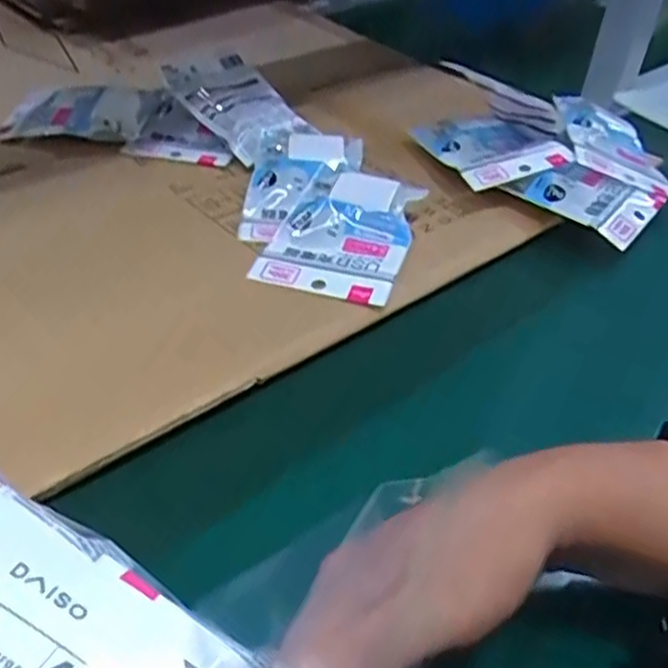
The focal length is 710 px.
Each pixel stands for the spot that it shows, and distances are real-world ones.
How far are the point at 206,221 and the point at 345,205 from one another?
111mm

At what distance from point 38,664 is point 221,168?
45.9cm

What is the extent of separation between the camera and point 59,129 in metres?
0.62

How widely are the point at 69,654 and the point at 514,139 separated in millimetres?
549

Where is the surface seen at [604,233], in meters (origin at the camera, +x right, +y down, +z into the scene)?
(0.207, -0.077, 0.543)

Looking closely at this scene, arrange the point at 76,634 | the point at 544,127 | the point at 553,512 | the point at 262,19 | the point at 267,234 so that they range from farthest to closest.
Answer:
the point at 262,19, the point at 544,127, the point at 267,234, the point at 553,512, the point at 76,634

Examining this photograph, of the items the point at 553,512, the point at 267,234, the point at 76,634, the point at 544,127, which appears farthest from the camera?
the point at 544,127

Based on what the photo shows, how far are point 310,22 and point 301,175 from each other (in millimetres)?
480

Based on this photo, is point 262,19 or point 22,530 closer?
point 22,530

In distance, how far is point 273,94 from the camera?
664 mm

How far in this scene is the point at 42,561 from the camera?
0.24 meters

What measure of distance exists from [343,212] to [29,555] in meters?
0.34

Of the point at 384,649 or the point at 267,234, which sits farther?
the point at 267,234

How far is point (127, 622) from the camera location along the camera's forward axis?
238mm

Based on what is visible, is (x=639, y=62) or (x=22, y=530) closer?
(x=22, y=530)

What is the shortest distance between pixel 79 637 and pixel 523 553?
15.0 centimetres

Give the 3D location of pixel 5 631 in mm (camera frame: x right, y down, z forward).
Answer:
(-103, 94, 223)

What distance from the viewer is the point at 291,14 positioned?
961 mm

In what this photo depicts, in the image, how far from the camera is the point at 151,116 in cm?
65.3

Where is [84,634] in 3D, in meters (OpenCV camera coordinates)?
(-0.080, 0.097, 0.229)

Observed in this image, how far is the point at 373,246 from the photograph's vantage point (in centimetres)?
50.5

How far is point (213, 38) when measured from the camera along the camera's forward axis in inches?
40.14

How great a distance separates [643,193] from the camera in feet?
1.88
